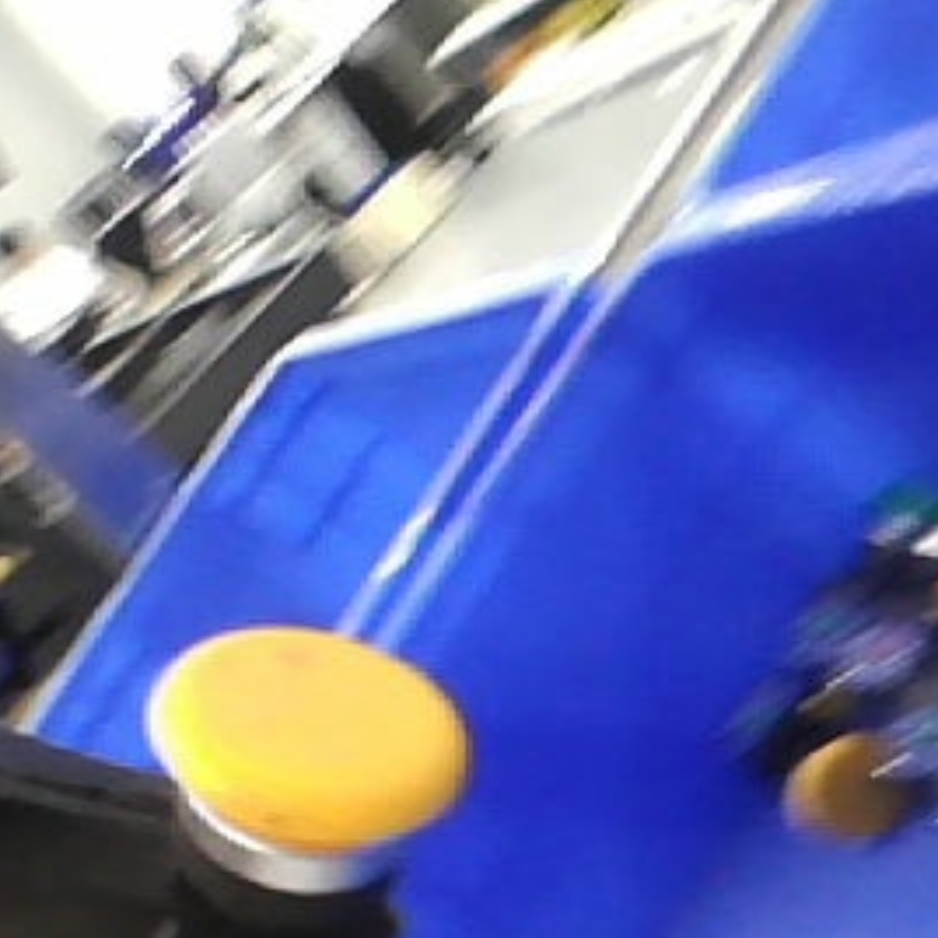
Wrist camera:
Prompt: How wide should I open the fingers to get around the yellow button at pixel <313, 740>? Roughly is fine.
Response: 4 cm

